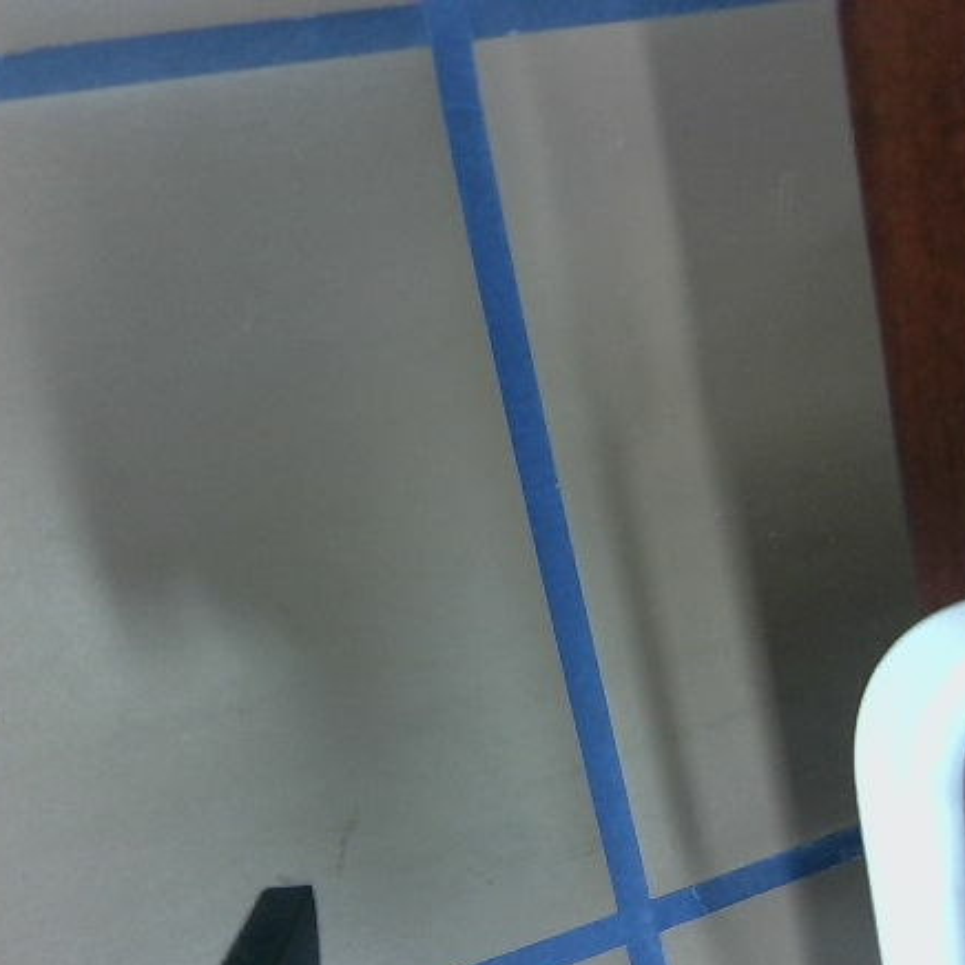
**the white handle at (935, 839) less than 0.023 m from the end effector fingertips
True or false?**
False

